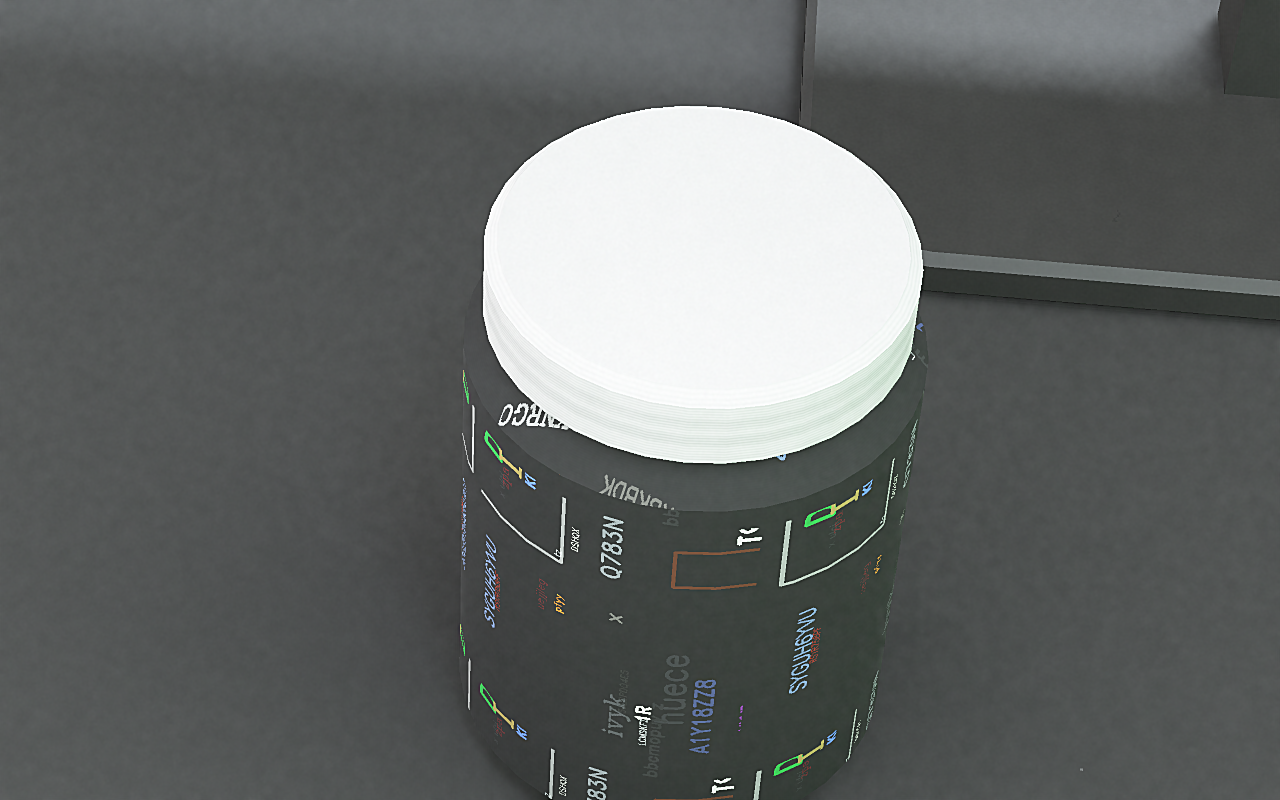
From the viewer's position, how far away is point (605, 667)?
19.32 inches

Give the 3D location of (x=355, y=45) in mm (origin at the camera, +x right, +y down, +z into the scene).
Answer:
(-57, -71, 656)

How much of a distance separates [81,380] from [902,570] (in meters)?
0.15

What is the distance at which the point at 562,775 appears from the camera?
0.51 meters

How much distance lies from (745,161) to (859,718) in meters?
0.10

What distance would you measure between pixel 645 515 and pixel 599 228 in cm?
4.3

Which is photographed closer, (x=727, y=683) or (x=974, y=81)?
(x=727, y=683)

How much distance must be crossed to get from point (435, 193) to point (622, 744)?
159 millimetres

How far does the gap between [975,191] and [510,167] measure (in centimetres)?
8.9

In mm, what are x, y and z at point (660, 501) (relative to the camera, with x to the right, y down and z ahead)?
(3, 14, 463)

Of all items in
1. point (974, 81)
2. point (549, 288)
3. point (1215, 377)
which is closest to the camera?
point (549, 288)

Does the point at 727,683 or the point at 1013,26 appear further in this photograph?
the point at 1013,26

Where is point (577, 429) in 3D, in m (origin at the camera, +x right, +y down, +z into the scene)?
(-0.009, 0.004, 0.462)

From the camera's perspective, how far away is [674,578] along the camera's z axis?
1.552 ft

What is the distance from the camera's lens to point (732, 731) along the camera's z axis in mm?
500

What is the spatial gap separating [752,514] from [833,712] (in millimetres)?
58

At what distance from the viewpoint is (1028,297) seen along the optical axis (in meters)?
0.61

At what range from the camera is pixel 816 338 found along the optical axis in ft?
1.51

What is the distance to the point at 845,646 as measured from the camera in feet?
1.64

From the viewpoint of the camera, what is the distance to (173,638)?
1.793ft

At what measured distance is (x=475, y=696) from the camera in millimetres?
524

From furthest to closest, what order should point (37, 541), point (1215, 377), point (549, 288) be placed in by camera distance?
point (1215, 377), point (37, 541), point (549, 288)
